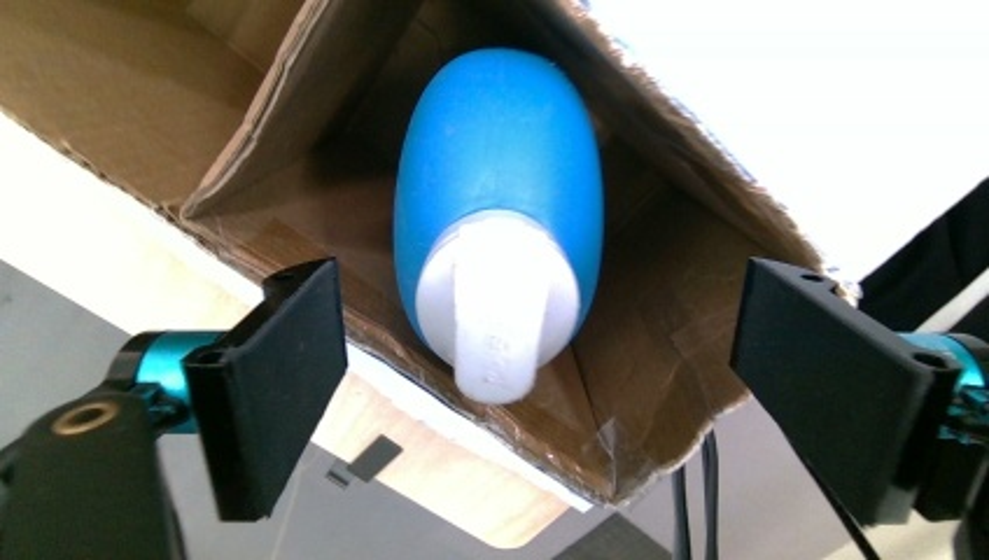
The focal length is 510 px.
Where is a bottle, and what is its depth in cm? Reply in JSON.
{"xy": [500, 204], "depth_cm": 11.2}
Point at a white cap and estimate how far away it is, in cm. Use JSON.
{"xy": [495, 292], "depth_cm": 9.2}
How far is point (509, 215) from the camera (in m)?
0.102
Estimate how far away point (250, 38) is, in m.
0.249
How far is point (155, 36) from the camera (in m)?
0.203
